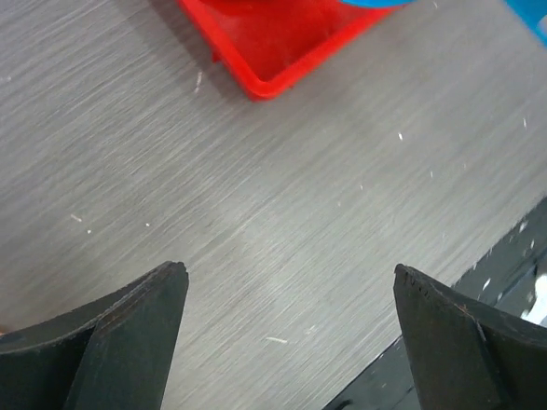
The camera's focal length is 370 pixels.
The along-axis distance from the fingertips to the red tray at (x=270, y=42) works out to 13.1 in.
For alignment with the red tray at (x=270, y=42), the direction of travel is left.
